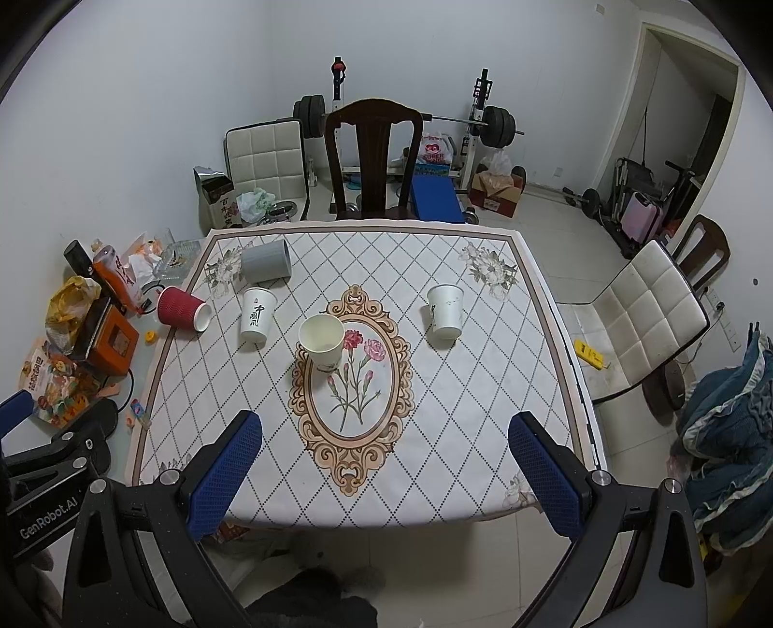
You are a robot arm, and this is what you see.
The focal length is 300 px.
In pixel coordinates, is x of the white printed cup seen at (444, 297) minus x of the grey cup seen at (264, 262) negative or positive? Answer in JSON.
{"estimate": "positive"}
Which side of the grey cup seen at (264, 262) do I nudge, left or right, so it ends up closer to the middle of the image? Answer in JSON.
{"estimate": "left"}
